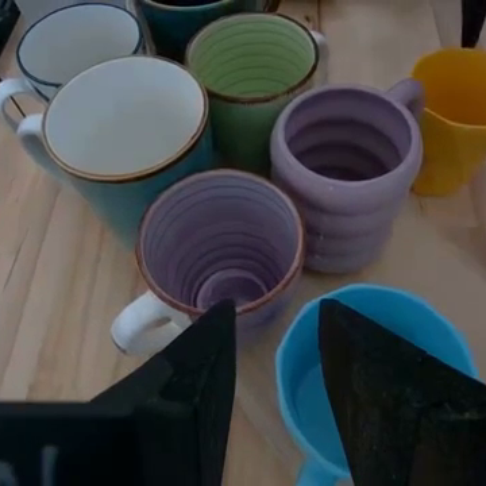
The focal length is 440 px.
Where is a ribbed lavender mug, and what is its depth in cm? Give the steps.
Pixel: (344, 134)
Opposite edges: (344, 86), (354, 271)
Apparent size = sqrt((354 - 344)**2 + (271 - 86)**2) = 185 px
Real size ~ 11.9 cm
Depth = focal length * real size / apparent size = 440 * 11.9 / 185 = 28.3 cm
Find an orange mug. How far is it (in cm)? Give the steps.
Pixel: (474, 85)
Opposite edges: (469, 49), (470, 178)
Apparent size = sqrt((470 - 469)**2 + (178 - 49)**2) = 129 px
Real size ~ 10.4 cm
Depth = focal length * real size / apparent size = 440 * 10.4 / 129 = 35.5 cm
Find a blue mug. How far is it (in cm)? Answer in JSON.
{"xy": [393, 308], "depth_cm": 21.2}
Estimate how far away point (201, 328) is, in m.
0.09
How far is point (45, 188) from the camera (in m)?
0.42
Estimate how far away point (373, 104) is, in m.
0.26
